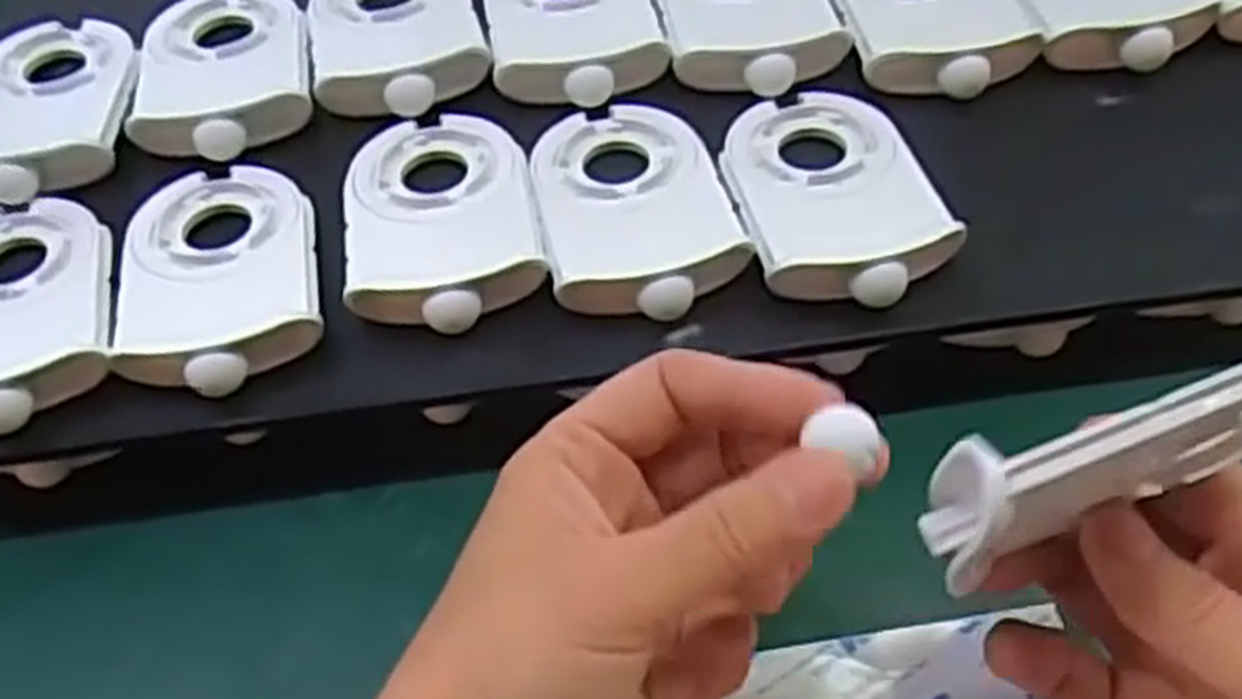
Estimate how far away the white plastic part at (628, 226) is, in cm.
37.2
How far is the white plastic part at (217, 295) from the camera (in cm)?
36.5
